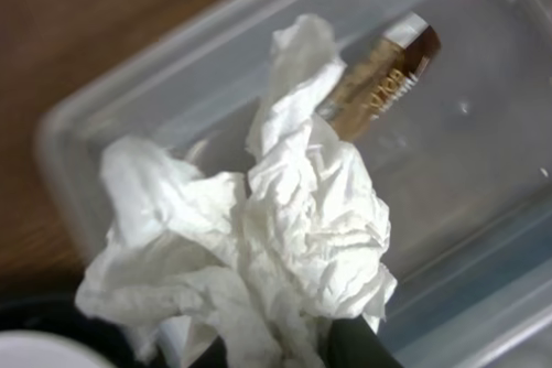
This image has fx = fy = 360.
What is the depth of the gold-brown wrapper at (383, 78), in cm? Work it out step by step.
Actual size ≈ 3.7 cm
Opposite edges: (364, 59), (400, 95)
Size in the image = √((400 − 364)² + (95 − 59)²) = 51 px
Depth = focal length × actual size ÷ size in the image = 360 × 3.7 ÷ 51 = 26.1 cm
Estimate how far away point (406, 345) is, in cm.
24.5
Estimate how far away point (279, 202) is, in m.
0.10
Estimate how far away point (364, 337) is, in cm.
6.4
